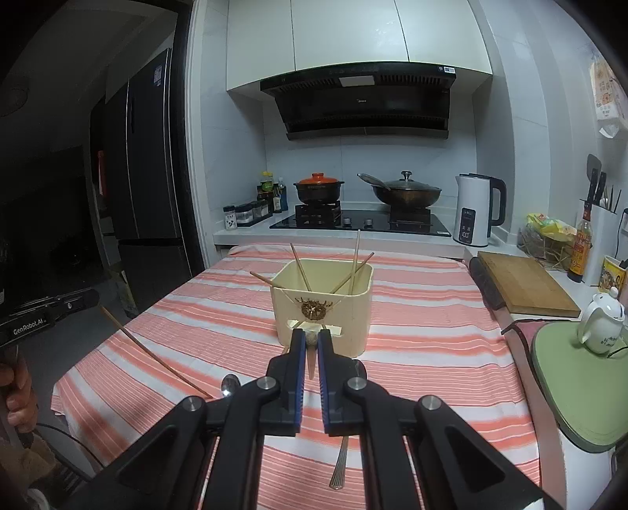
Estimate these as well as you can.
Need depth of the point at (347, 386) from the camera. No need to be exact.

Estimated at 7 cm.

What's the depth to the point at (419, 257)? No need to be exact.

The point at (419, 257) sits about 75 cm away.

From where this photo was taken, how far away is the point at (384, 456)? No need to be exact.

It's about 4 cm away.

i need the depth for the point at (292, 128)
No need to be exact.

Roughly 118 cm from the viewpoint.

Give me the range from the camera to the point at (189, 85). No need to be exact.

Its depth is about 70 cm.

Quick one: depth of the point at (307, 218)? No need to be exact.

I'd say 110 cm.

